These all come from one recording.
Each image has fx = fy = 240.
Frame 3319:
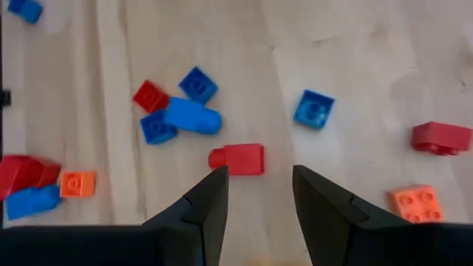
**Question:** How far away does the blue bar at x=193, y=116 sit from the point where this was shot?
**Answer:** 26.0 centimeters

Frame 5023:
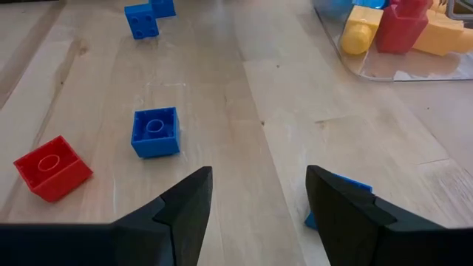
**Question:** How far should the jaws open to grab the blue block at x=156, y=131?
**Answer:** 3.5 centimeters

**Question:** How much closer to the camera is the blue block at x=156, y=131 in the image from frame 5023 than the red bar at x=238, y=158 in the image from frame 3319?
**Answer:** 6.5 centimeters

